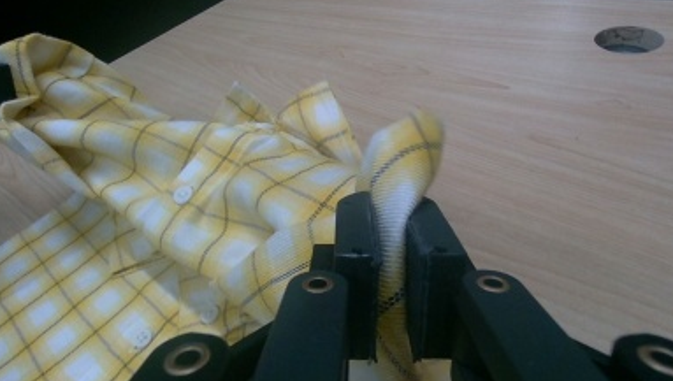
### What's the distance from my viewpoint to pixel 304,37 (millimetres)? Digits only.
453

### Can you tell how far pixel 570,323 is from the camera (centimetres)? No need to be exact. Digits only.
17

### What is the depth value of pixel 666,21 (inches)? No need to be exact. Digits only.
13

